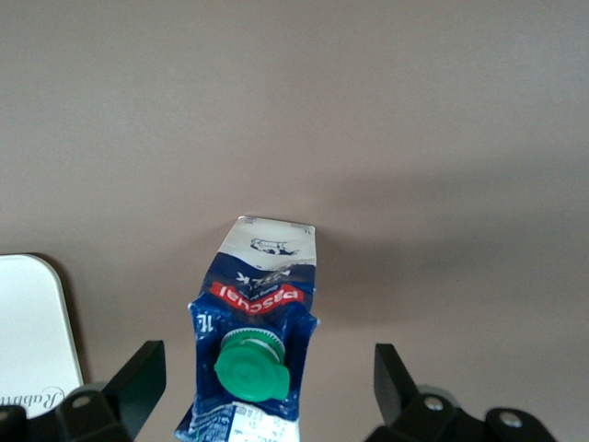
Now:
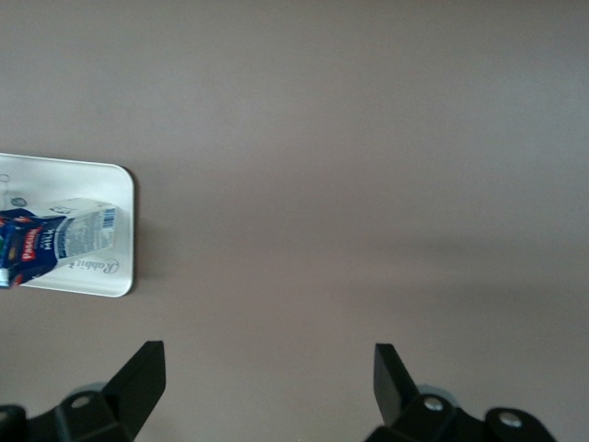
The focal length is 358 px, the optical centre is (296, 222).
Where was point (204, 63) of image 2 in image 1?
[132, 73]
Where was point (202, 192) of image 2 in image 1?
[167, 274]
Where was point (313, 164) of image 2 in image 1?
[332, 207]
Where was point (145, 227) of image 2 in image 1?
[92, 335]
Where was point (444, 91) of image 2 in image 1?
[524, 63]
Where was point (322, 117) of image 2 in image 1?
[336, 132]
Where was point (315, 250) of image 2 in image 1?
[351, 330]
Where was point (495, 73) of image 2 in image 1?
out of view
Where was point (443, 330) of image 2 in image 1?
[550, 409]
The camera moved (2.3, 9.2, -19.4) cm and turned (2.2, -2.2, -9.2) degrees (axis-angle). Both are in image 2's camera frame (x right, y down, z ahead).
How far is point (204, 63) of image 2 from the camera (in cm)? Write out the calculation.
Same point in image 1: (132, 73)
Lens distortion: small
Without the rotation = (132, 73) rotated by (-2.2, 2.2, 9.2) degrees = (175, 69)
Shift in x = 175 - 204 = -29 px
Pixels from centre = 175 - 296 = -121 px
Depth = (focal length * move right - pixels from centre * move ahead) / shift = (358 * 2.3 - (-121) * (-19.4)) / (-29) = (823.4 - 2347.4) / (-29) = -1524 / (-29) = 52.6 cm
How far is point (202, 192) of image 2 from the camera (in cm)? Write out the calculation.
Same point in image 1: (167, 274)
Lens distortion: small
Without the rotation = (167, 274) rotated by (-2.2, 2.2, 9.2) degrees = (174, 267)
Shift in y = 267 - 192 = 75 px
Pixels from centre = 267 - 222 = 45 px
Depth = (focal length * move down - pixels from centre * move ahead) / shift = (358 * 9.2 - 45 * (-19.4)) / 75 = (3293.6 - (-873)) / 75 = 4166.6 / 75 = 55.6 cm
